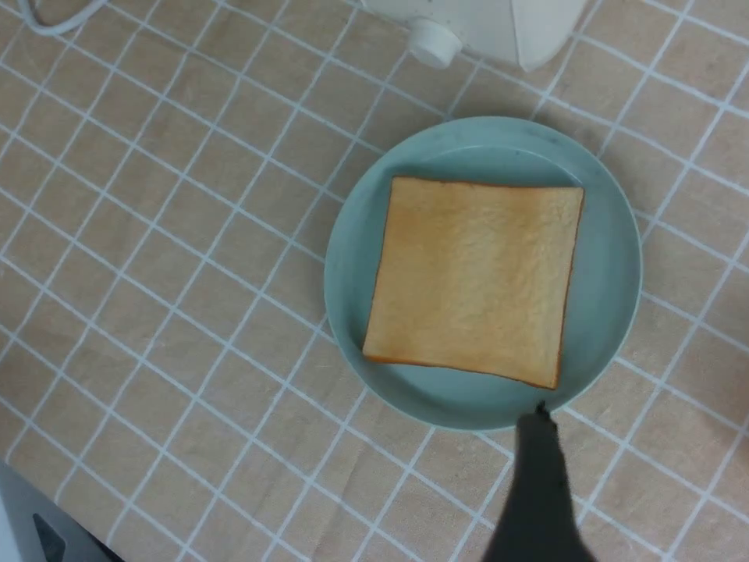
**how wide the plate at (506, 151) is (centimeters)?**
Probably around 18.7cm.

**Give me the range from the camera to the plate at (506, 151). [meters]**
About 0.432m from the camera.

